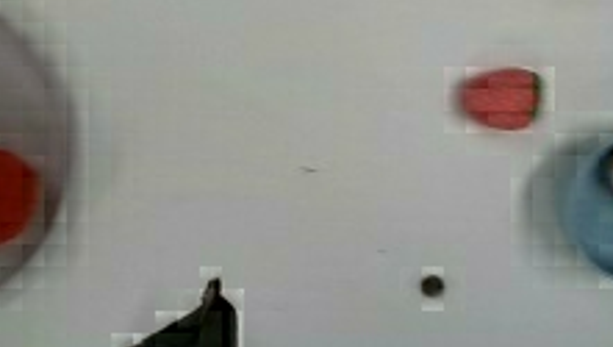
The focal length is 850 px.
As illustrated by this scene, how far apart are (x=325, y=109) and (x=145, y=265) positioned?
160mm

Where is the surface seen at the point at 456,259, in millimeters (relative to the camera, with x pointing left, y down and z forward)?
(-100, 58, 580)

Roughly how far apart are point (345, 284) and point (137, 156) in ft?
0.539

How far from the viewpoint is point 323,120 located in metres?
0.579

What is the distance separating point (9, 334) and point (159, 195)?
0.136 m

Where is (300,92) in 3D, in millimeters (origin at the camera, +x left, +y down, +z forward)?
(4, -54, 578)

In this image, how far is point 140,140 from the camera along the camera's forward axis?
1.876ft

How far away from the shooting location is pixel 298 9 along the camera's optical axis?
22.82 inches

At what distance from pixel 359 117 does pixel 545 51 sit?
0.437ft

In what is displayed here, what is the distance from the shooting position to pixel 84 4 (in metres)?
0.570

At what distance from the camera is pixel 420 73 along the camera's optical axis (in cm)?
58.3

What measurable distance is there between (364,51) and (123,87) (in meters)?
0.165

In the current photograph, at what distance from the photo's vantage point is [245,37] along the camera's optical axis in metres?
0.577

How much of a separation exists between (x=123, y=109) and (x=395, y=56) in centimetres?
18.7

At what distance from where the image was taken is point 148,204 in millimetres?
572

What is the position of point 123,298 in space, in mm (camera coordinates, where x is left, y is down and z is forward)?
(123, 84, 569)

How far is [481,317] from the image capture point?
22.81 inches

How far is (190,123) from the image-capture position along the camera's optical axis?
0.574 meters
